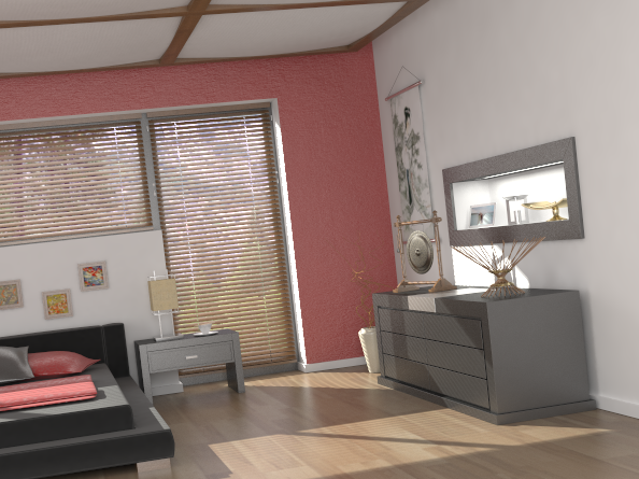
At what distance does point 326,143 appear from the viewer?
739 centimetres

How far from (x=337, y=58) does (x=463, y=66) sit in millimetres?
1607

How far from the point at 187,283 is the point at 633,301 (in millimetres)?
3628

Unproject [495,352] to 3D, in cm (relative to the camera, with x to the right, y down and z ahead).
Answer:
(86, 56, 477)

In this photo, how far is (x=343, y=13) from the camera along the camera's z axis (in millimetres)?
5939

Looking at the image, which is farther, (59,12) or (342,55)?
(342,55)

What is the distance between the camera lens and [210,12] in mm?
5491

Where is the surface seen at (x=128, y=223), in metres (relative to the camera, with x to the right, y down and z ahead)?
(-1.44, -0.12, 7.11)

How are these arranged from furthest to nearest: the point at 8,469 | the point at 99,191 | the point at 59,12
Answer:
the point at 99,191 > the point at 59,12 > the point at 8,469

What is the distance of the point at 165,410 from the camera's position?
20.2ft

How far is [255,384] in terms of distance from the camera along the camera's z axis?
6.91 m

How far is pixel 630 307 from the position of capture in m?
4.60

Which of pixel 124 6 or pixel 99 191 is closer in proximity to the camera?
pixel 124 6

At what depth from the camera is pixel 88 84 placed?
690cm

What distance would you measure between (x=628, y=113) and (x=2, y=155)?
4.47 meters

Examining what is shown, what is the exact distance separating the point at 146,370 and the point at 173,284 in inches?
25.1

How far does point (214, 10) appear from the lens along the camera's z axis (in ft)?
17.9

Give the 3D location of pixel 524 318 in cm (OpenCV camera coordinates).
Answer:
(101, 39, 481)

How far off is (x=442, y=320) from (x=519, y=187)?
1194mm

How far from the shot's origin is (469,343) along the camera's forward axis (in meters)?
5.00

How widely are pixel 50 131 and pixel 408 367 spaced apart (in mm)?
3217

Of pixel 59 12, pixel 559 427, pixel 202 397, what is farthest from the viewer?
pixel 202 397
